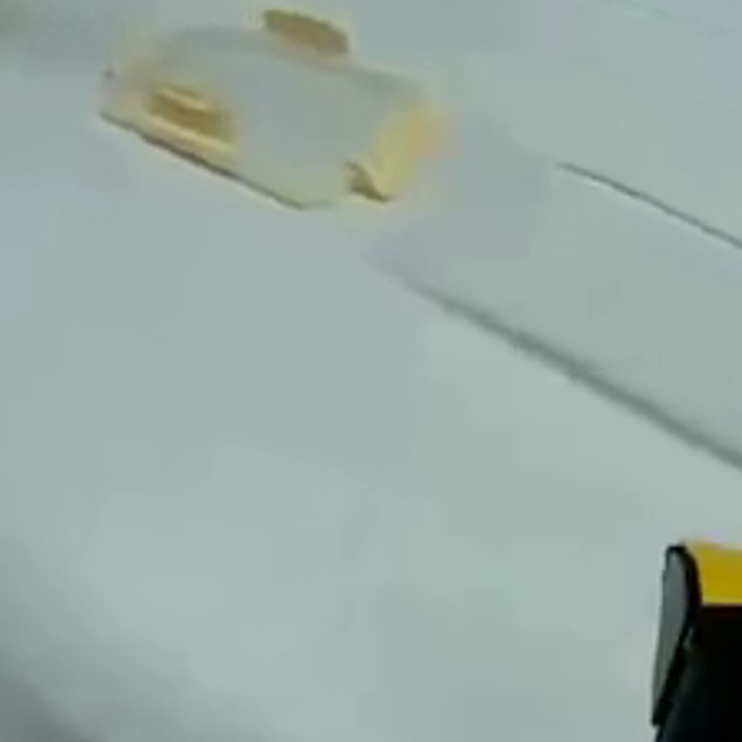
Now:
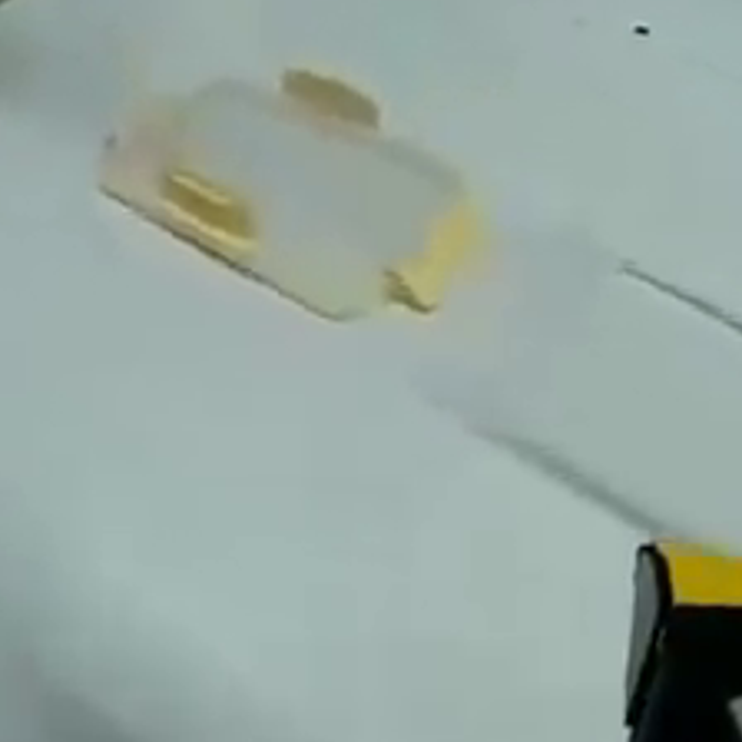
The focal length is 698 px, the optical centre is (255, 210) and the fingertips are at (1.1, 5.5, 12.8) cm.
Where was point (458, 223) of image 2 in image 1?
[416, 127]
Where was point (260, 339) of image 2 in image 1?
[230, 222]
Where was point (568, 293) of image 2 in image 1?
[519, 187]
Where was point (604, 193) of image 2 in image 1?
[562, 113]
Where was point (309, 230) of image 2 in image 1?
[280, 134]
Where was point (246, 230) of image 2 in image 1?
[223, 133]
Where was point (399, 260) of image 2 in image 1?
[362, 158]
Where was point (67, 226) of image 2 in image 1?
[62, 143]
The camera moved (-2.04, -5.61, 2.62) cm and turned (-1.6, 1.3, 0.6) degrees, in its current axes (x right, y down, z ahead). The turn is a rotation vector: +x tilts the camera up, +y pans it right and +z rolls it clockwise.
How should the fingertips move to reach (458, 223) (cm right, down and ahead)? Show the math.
Match in image 1: (416, 127)
Lens distortion: small
With the camera's turn undone = (416, 127) rotated by (1.6, -1.3, -0.6) degrees = (399, 106)
Shift in y = 106 - 223 = -117 px
Pixels from centre = 106 - 210 = -104 px
Depth = (focal length * move down - pixels from centre * move ahead) / shift = (698 * (-5.61) - (-104) * 2.62) / (-117) = (-3915.78 - (-272.48)) / (-117) = -3643.3 / (-117) = 31.1 cm
Right of the camera: about 9.4 cm
Down from the camera: about 0.6 cm
Offset = (right, down, depth) - fingertips = (9.4, 0.6, 31.1) - (1.1, 5.5, 12.8) = (8.3, -4.9, 18.3) cm
Between the fingers? no
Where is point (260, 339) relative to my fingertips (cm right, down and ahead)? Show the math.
Match in image 1: (230, 222)
Lens distortion: small
With the camera's turn undone = (230, 222) rotated by (1.6, -1.3, -0.6) degrees = (214, 203)
Shift in y = 203 - 339 = -136 px
Pixels from centre = 203 - 210 = -7 px
Depth = (focal length * move down - pixels from centre * move ahead) / shift = (698 * (-5.61) - (-7) * 2.62) / (-136) = (-3915.78 - (-18.34)) / (-136) = -3897.44 / (-136) = 28.7 cm
Right of the camera = (x - centre x) * depth / focal length = (260 - 255) * 28.7 / 698 = 0.2 cm
Down from the camera = (y - centre y) * depth / focal length = (339 - 210) * 28.7 / 698 = 5.3 cm
Offset = (right, down, depth) - fingertips = (0.2, 5.3, 28.7) - (1.1, 5.5, 12.8) = (-0.9, -0.2, 15.9) cm
Between the fingers? no
